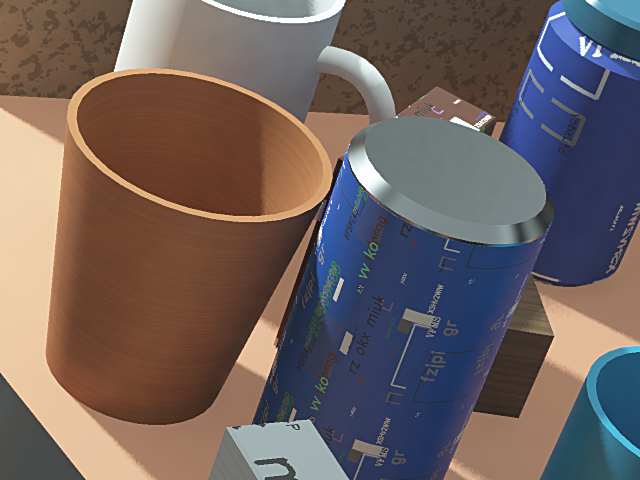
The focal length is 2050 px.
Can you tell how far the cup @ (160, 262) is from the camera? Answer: The cup @ (160, 262) sits about 24.8 inches away.
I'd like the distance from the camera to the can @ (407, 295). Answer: Looks like 24.0 inches.
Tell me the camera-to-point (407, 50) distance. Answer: Close to 34.7 inches.
